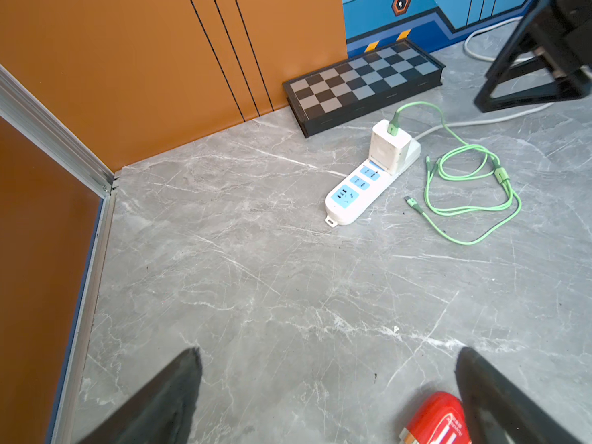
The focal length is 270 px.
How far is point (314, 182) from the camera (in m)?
0.477
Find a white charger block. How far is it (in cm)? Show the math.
Pixel: (389, 146)
Opposite edges: (377, 164), (400, 128)
Size in the image = sqrt((400 - 377)^2 + (164 - 128)^2) = 43 px
True size ≈ 6.0 cm
Distance from the camera = focal length * true size / size in the image = 270 * 6.0 / 43 = 37.7 cm
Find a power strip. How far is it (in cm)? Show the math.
Pixel: (352, 196)
Opposite edges: (357, 167), (382, 192)
Size in the image = sqrt((382 - 357)^2 + (192 - 167)^2) = 35 px
True size ≈ 5.6 cm
Distance from the camera = focal length * true size / size in the image = 270 * 5.6 / 35 = 43.2 cm
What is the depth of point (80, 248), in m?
0.503
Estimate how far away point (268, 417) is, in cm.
29.3
